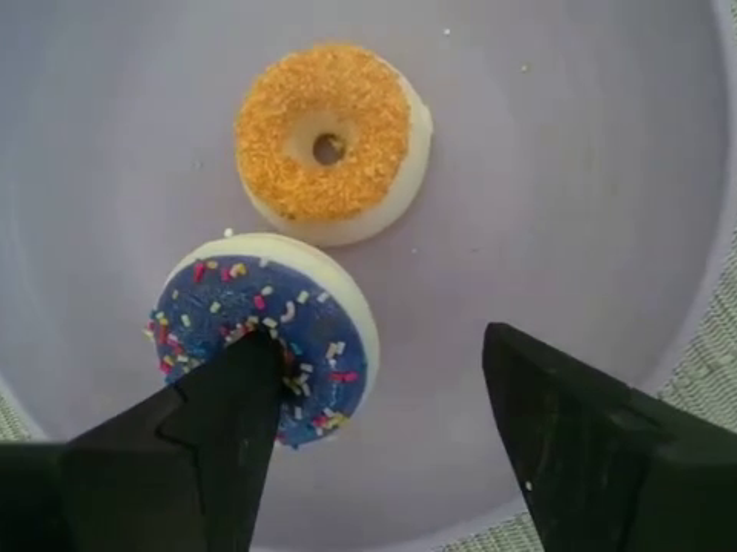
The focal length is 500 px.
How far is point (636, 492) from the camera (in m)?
0.061
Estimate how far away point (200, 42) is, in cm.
14.5
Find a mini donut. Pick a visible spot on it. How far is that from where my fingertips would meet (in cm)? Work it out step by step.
Where the fingertips would meet: at (384, 361), depth ≈ 10.9 cm
Mini donut: at (332, 100), depth ≈ 11.8 cm
Forward = object depth - fingertip depth = 11.8 - 10.9 = 0.9 cm
Right of the fingertips ≈ -1.1 cm
Down from the fingertips ≈ -6.0 cm
Distance = sqrt(forward^2 + right^2 + down^2) = sqrt(0.9^2 + (-1.1)^2 + (-6.0)^2) = 6.2 cm
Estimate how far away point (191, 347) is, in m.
0.105
